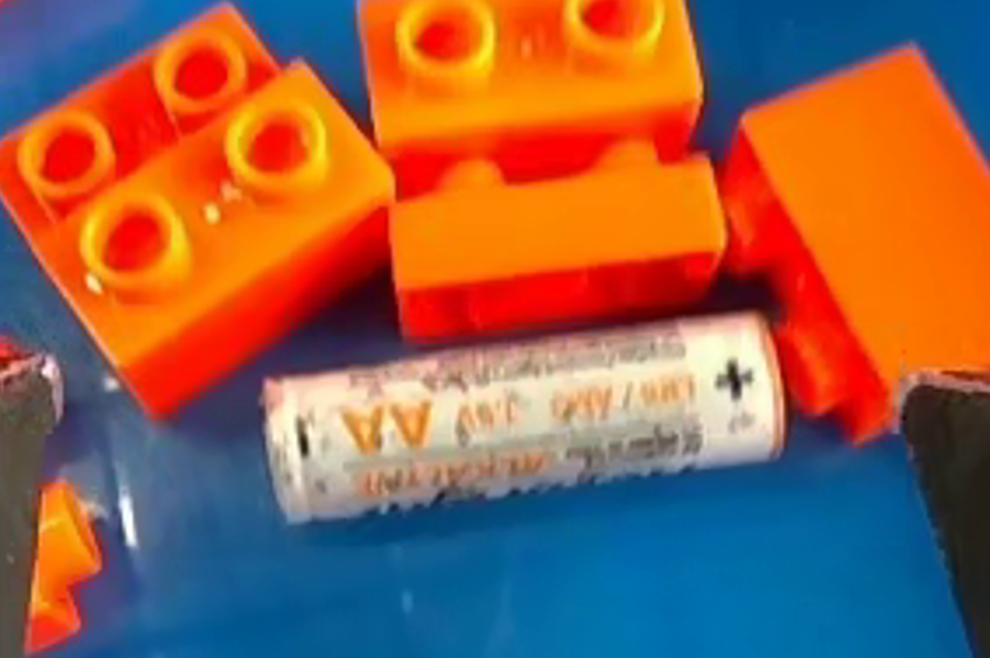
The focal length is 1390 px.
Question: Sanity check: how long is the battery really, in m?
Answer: 0.047 meters.

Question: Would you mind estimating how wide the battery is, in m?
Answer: 0.014 meters.

